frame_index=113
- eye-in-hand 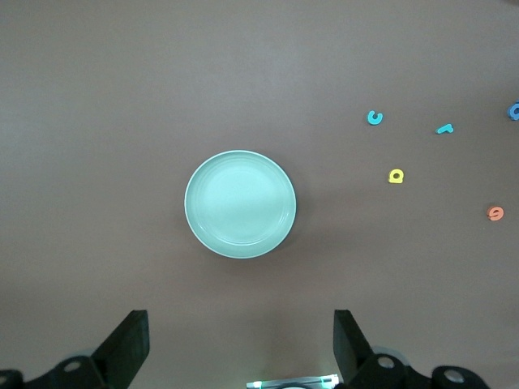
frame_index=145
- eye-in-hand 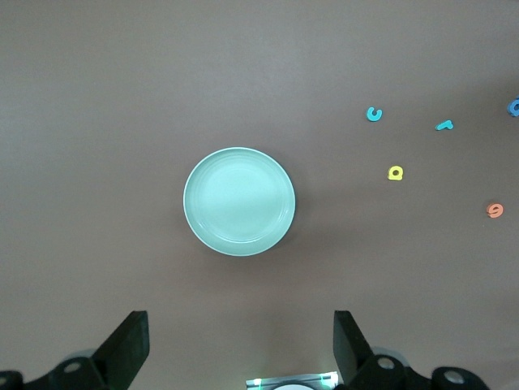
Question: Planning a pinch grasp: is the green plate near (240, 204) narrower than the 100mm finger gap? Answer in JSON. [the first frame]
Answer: {"result": false}

